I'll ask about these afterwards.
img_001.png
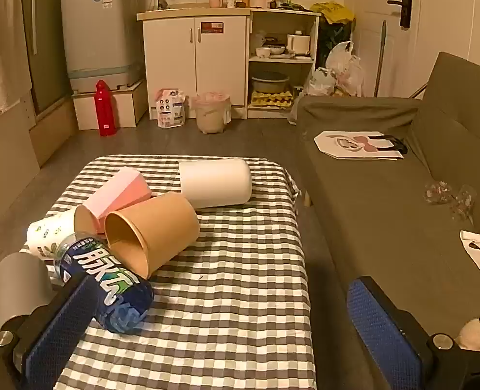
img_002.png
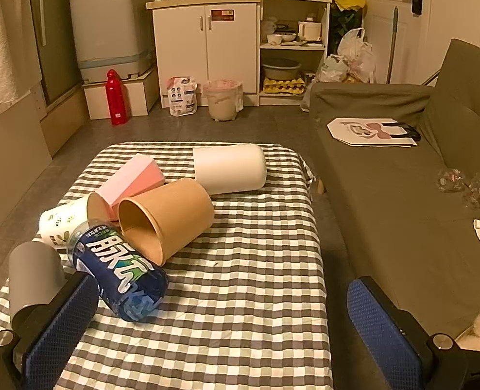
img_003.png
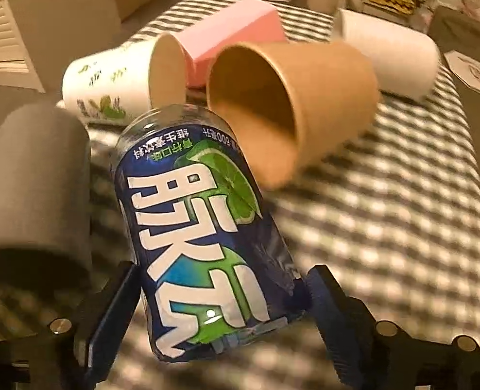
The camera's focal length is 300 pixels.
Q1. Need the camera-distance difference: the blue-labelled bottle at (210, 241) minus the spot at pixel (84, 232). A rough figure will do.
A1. Approximately -3 cm

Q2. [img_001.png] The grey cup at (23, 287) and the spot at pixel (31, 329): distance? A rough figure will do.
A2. Approximately 24 cm

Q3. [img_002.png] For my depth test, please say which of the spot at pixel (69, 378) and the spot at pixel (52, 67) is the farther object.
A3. The spot at pixel (52, 67)

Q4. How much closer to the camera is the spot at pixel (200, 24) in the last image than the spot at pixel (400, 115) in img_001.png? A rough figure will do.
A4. 92 cm

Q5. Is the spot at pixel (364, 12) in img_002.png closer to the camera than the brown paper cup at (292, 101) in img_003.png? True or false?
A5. False

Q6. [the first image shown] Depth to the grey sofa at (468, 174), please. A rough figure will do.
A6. Approximately 77 cm

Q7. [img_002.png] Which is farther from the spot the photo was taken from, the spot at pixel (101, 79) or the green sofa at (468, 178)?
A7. The spot at pixel (101, 79)

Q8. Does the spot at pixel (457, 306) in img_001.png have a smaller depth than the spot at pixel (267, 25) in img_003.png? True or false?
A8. False

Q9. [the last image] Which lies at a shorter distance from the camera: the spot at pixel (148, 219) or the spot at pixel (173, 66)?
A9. The spot at pixel (148, 219)

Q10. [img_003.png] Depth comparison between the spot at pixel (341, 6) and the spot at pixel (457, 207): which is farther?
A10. The spot at pixel (341, 6)

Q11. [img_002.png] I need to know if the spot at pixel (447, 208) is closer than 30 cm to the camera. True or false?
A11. False

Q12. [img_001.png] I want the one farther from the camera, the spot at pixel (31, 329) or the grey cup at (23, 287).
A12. The grey cup at (23, 287)

